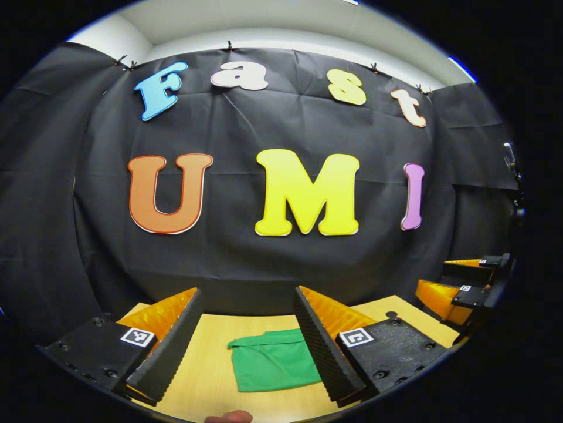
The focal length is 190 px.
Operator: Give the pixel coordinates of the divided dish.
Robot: I can't see the divided dish here.
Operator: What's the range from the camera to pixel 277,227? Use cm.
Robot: About 52.9 cm.
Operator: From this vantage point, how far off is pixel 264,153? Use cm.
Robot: The camera is 52.5 cm from pixel 264,153.
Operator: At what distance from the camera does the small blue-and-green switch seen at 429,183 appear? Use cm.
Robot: I can't spot any small blue-and-green switch.
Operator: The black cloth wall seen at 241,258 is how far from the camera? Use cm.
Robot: Close to 51.9 cm.
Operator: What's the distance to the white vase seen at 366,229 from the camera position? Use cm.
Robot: There isn't a white vase in this view.
